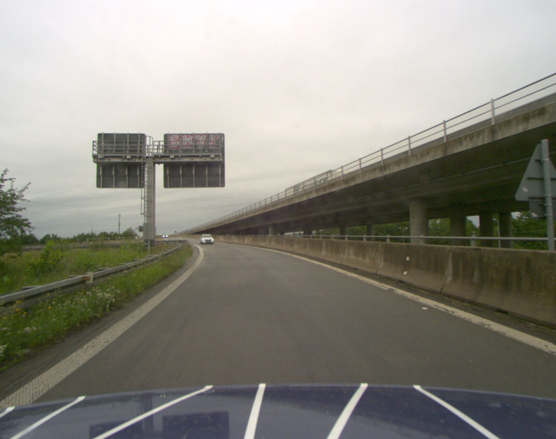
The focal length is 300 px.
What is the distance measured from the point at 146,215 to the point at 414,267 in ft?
63.4

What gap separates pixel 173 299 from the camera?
769 centimetres

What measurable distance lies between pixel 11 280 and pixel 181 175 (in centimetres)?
1587

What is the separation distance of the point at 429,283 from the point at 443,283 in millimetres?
409

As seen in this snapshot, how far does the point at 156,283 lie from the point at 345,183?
17.1 metres

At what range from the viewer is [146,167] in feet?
70.0

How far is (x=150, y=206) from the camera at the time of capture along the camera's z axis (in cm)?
2194

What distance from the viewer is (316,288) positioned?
906 cm

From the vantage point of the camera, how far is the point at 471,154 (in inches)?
551

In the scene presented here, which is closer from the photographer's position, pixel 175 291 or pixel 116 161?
pixel 175 291

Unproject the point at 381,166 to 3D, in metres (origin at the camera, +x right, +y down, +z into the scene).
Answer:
(7.23, -3.71, 21.84)

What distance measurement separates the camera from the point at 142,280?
350 inches

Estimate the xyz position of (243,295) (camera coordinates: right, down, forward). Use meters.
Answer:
(-0.94, 2.05, 7.94)

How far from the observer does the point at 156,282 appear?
9489 mm

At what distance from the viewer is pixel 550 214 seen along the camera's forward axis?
5.41 meters

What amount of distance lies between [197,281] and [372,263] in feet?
19.7

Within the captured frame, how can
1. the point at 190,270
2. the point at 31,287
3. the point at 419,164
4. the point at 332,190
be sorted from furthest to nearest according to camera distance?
the point at 332,190
the point at 419,164
the point at 190,270
the point at 31,287

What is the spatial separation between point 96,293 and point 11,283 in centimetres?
377

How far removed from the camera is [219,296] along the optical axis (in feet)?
26.0

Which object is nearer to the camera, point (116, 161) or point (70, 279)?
point (70, 279)

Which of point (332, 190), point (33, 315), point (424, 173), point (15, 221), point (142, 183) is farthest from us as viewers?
point (332, 190)

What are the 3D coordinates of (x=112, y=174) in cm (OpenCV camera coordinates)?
(-1285, -346, 2281)

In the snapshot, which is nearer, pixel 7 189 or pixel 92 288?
pixel 92 288
